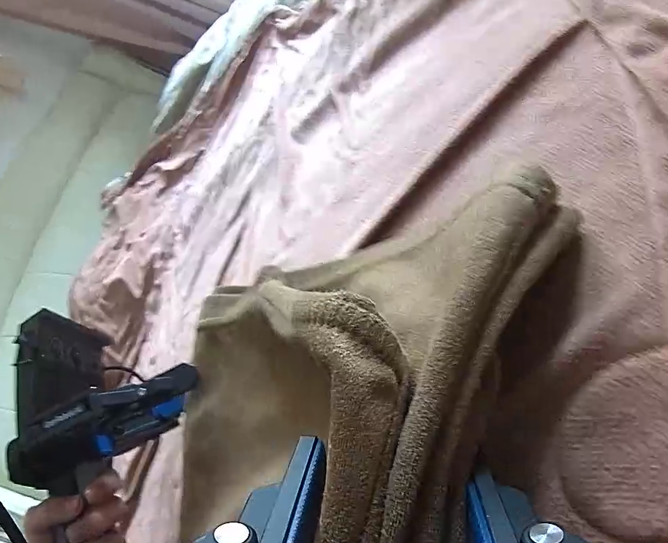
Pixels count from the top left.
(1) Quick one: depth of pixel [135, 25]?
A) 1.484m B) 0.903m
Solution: A)
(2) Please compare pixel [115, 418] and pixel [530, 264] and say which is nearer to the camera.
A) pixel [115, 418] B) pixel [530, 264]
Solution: B)
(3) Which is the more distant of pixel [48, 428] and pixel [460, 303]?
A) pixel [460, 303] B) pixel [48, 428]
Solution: B)
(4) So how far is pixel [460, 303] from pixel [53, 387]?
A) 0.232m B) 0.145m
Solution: A)
